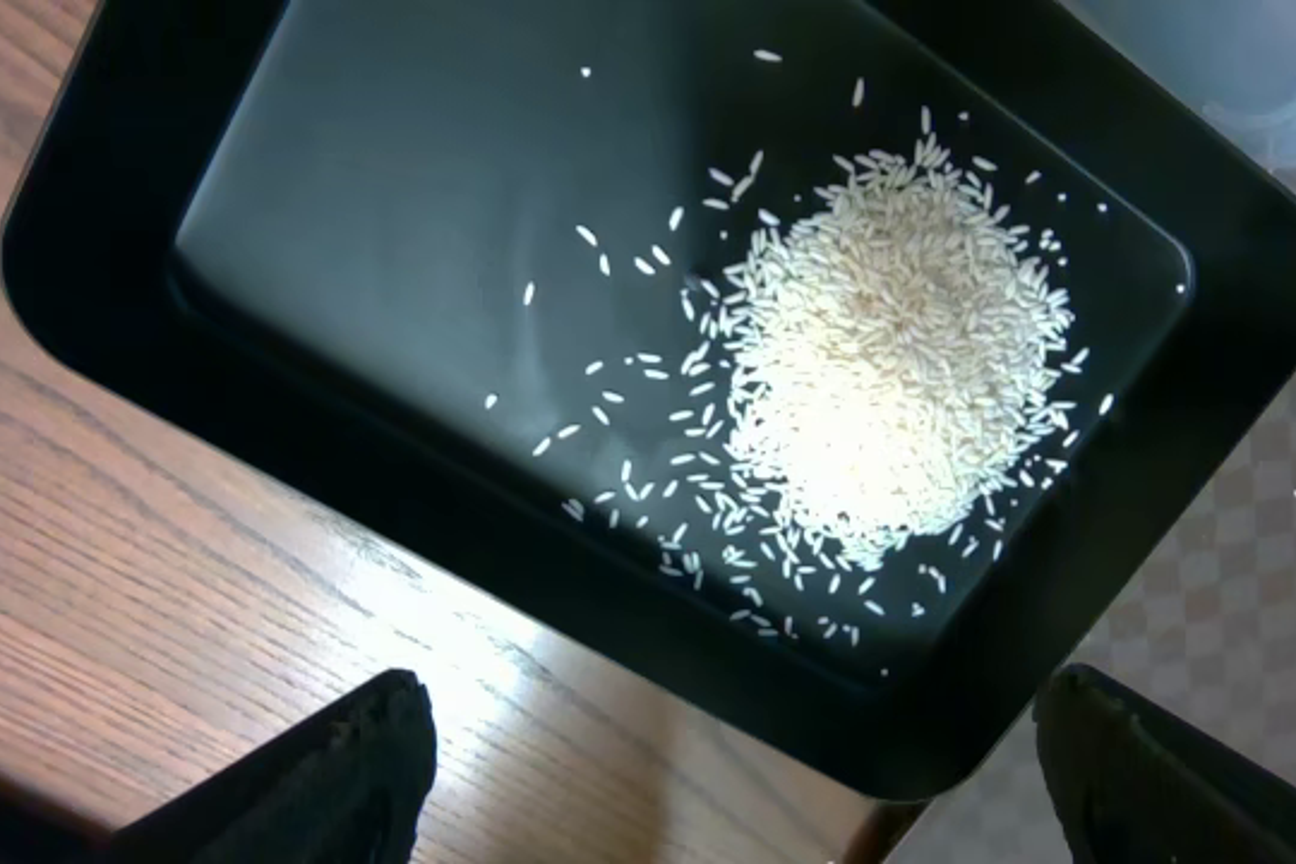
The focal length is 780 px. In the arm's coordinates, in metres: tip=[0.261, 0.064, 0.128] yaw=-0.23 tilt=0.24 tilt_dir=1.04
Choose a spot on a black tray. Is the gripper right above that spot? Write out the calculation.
Black tray: at (274, 255)
Spot straight below the gripper: (693, 446)
Gap right in the image: about -0.112 m
Gap up in the image: about 0.054 m
Image right, in the arm's axes = (cos(yaw), sin(yaw)) = (cos(-0.23), sin(-0.23)) = (0.974, -0.228)
Image up, in the arm's axes = (-sin(yaw), cos(yaw)) = (0.228, 0.974)
Move = gap right * image right + gap up * image up = -0.112 * (0.974, -0.228) + 0.054 * (0.228, 0.974) = (-0.097, 0.078) m
Target = tip + move = (0.261, 0.064) + (-0.097, 0.078) = (0.164, 0.142) m
Length of the move = sqrt((-0.097)^2 + 0.078^2) = 0.124 m
Lined up (within 0.02 m)? 0.124 >= 0.02, so no
